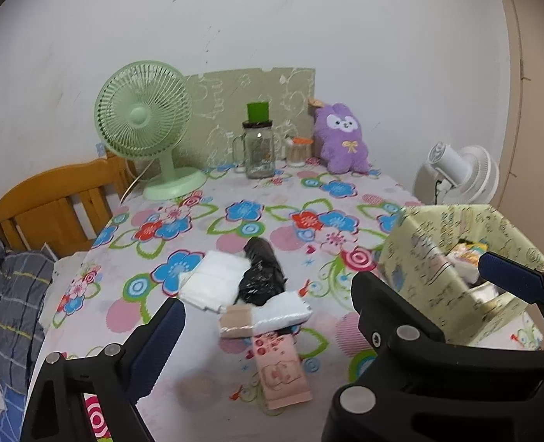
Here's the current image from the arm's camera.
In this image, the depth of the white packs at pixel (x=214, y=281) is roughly 266 mm.
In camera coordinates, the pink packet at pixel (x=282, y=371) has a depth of 186 mm.
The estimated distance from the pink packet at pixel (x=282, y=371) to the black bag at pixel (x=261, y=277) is 107 mm.
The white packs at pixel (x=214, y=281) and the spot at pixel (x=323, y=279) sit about 136 mm from each other.
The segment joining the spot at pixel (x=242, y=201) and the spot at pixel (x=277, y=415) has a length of 391 mm.
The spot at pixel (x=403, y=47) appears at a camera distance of 548 mm.
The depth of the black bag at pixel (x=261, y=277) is 262 mm.
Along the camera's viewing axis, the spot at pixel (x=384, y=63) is 581 mm out.
